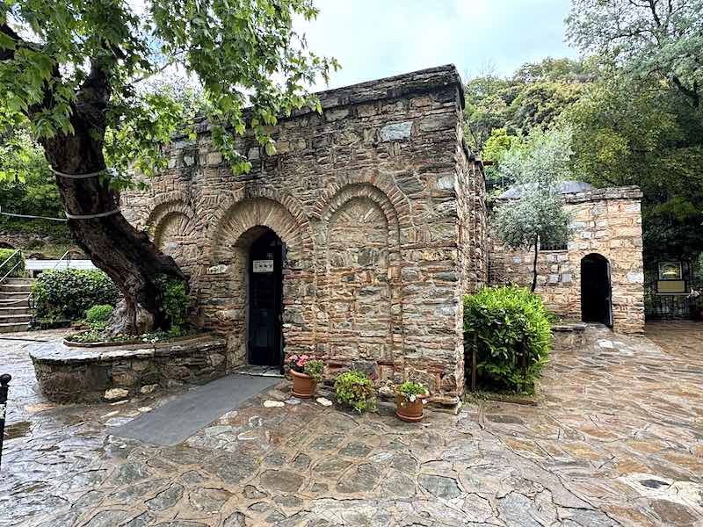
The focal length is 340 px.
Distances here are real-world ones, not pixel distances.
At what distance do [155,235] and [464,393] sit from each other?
6.08 meters

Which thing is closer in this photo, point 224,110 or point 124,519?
point 124,519

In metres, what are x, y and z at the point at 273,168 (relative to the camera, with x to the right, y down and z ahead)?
(-1.21, -1.48, 5.34)

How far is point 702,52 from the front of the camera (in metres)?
11.1

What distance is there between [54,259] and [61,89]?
15.2 meters

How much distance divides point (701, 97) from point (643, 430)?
49.2 feet

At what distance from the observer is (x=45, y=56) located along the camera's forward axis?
2738mm

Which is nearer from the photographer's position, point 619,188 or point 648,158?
point 619,188

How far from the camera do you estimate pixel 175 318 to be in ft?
18.2

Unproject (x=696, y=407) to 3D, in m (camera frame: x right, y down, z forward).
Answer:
(4.65, 1.94, 4.64)

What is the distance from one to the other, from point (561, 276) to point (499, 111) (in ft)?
62.6

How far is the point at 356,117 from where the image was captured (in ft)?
15.9

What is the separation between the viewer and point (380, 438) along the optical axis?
363 centimetres

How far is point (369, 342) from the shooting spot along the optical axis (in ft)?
15.5

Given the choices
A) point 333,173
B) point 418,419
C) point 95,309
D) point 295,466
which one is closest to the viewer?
point 295,466

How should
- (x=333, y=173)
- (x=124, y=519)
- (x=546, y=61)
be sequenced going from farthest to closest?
(x=546, y=61), (x=333, y=173), (x=124, y=519)

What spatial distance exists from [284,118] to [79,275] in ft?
27.9

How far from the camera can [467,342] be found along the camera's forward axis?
200 inches

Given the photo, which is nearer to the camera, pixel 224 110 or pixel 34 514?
pixel 34 514

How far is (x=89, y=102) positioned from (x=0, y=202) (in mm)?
16729

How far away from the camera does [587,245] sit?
9.56m

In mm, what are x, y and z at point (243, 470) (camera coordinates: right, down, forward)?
(-952, 1831, 3047)

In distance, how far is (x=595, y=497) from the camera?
271cm
